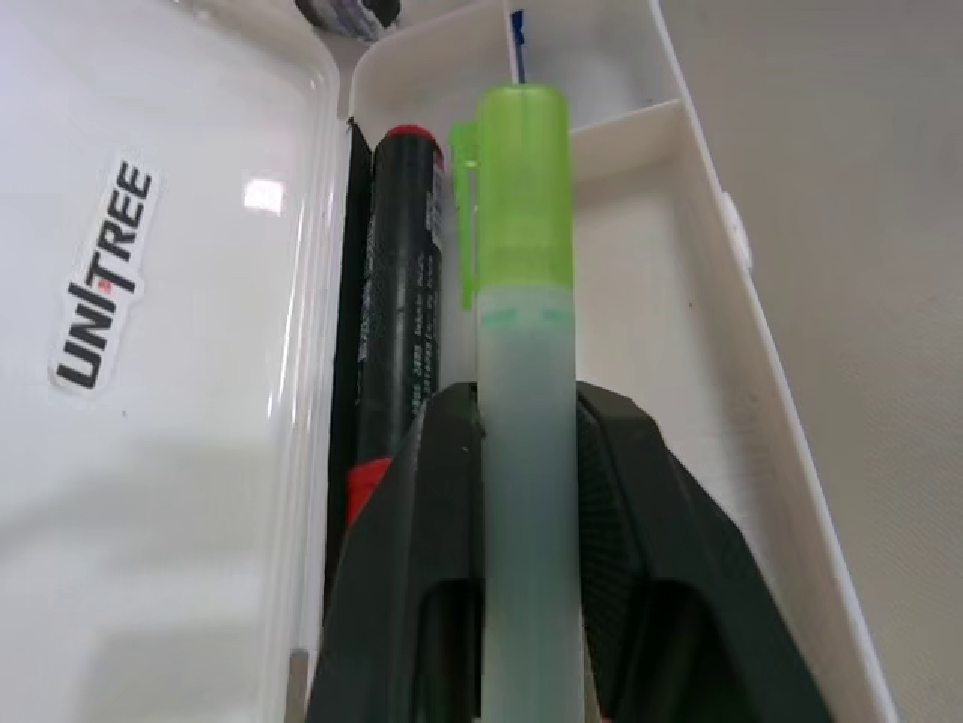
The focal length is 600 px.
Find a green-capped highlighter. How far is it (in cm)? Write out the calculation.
Pixel: (516, 143)
Edges: (479, 407), (575, 402)
Size in pixels = √((575 - 479)² + (407 - 402)²) = 96 px
Physical size ≈ 1.4 cm
Distance = focal length · physical size / size in pixels = 600 · 1.4 / 96 = 8.8 cm
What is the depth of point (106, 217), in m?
0.12
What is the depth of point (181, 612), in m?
0.10
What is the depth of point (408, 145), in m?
0.14
